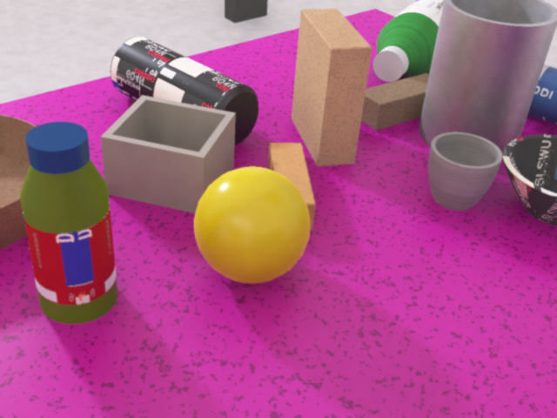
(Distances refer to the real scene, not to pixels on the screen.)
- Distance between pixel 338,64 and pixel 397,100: 12 centimetres
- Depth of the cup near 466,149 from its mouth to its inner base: 4 centimetres
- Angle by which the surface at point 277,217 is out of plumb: 40°
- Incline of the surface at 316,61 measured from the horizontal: 90°
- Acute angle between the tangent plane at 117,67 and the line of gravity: 19°
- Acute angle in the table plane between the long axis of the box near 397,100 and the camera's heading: 53°
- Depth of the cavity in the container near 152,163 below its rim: 4 centimetres
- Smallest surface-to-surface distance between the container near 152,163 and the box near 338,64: 7 centimetres
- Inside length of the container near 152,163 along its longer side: 6 centimetres
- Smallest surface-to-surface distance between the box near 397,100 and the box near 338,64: 3 centimetres
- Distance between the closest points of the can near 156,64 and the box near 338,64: 4 centimetres
